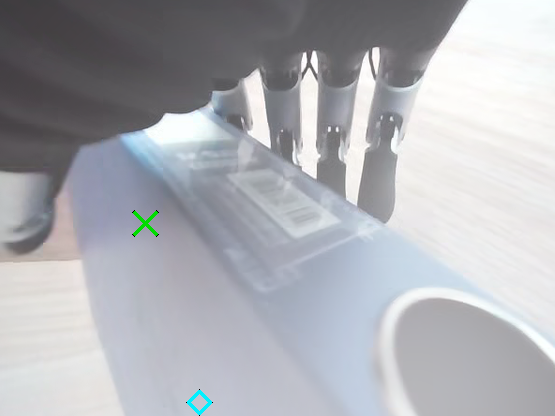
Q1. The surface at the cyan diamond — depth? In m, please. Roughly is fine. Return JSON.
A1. {"value_m": 0.10}

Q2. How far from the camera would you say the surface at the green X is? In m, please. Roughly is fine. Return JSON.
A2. {"value_m": 0.11}

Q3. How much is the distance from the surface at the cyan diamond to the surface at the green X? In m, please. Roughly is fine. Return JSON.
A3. {"value_m": 0.07}

